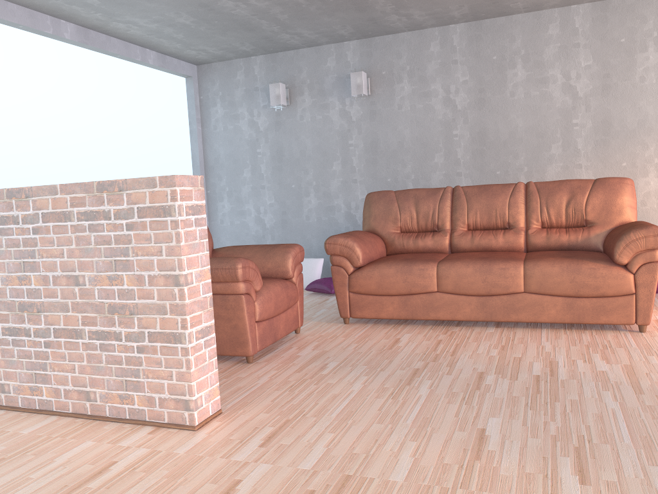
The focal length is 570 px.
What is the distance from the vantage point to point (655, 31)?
4.77m

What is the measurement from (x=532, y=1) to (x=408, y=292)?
278 cm

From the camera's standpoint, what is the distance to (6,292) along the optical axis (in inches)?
105

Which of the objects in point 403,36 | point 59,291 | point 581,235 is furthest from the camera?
point 403,36

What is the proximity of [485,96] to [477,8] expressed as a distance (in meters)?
0.78

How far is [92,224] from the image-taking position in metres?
2.45

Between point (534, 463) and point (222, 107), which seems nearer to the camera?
point (534, 463)

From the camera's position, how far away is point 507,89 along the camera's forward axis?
17.1 ft

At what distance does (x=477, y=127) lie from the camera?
17.6 feet

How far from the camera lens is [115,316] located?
2459mm

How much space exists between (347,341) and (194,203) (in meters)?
1.65

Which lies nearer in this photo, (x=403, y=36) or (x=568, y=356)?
(x=568, y=356)

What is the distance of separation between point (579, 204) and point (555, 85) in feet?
4.81

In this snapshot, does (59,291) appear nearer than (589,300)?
Yes

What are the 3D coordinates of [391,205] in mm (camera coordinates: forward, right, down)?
(4686, 515, -341)

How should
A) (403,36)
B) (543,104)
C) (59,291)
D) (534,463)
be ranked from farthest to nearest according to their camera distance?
(403,36), (543,104), (59,291), (534,463)

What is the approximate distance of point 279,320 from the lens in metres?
3.62

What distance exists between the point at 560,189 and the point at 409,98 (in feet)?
6.21

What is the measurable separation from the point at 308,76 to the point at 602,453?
4781mm

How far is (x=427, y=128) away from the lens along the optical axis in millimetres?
5517

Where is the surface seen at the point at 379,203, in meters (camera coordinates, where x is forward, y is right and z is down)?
(4.74, 0.42, -0.36)

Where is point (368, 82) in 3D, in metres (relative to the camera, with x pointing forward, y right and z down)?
(5.66, 0.39, -1.64)

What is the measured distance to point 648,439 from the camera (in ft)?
6.73
